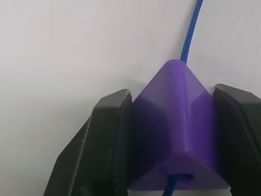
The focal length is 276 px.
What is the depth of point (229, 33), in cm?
11.7
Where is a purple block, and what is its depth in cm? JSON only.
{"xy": [176, 130], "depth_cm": 7.0}
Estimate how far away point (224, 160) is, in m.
0.078
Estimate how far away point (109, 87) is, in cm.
11.1
